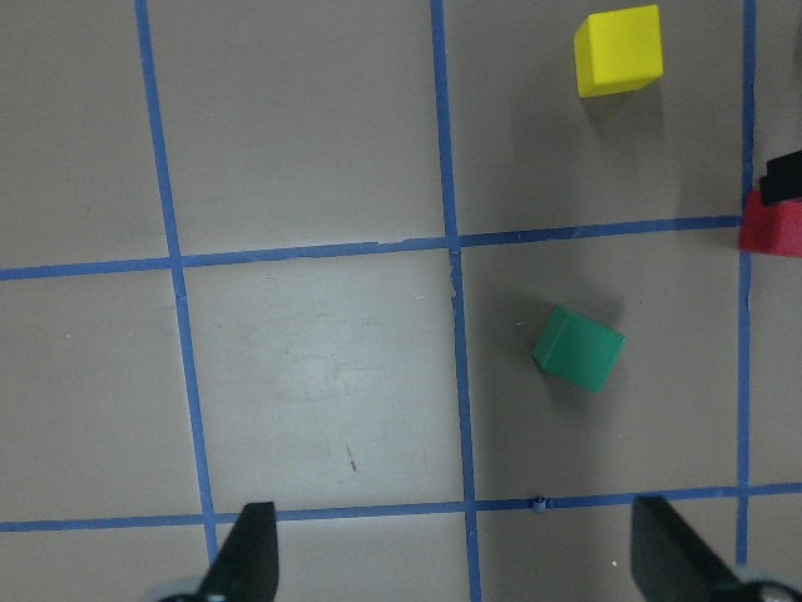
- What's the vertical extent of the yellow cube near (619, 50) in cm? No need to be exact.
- Around 5cm
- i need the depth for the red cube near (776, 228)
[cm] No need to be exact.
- Around 43cm
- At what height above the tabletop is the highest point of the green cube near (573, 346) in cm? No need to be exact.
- Around 5cm
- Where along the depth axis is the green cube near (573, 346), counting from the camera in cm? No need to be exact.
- Around 45cm
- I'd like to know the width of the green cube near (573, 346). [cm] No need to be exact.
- Around 6cm
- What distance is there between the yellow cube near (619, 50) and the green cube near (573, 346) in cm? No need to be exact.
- Around 22cm
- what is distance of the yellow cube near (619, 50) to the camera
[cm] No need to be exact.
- Around 42cm
